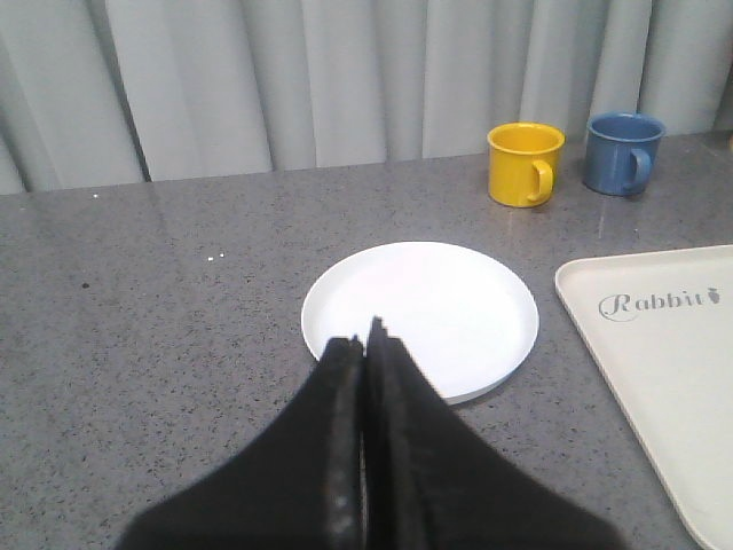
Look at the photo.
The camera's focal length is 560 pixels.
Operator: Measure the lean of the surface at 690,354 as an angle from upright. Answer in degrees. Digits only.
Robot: 87
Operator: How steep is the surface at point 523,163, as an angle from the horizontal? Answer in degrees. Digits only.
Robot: 85
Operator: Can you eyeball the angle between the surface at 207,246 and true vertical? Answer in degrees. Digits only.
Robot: 90
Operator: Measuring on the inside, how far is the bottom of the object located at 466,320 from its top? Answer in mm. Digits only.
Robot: 17
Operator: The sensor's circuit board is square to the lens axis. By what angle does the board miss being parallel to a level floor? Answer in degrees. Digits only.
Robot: 53
